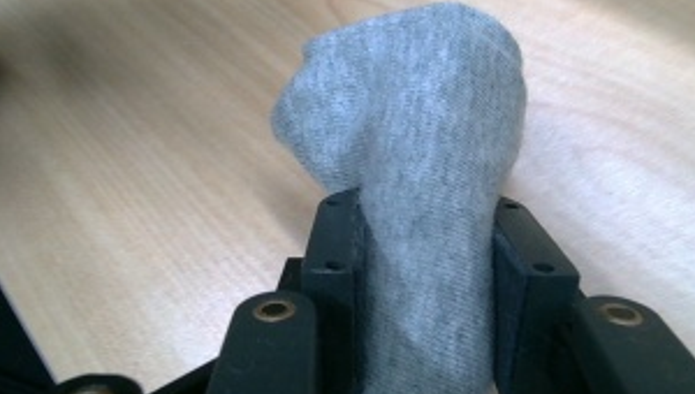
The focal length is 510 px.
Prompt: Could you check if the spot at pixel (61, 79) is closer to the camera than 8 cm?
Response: No

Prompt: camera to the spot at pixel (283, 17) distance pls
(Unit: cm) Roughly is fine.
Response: 17

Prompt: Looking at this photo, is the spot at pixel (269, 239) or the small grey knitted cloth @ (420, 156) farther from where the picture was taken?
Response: spot at pixel (269, 239)

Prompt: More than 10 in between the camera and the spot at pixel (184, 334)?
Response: No

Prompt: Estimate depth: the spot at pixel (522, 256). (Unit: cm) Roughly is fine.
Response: 7

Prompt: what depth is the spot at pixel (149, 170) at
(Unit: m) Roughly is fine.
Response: 0.16

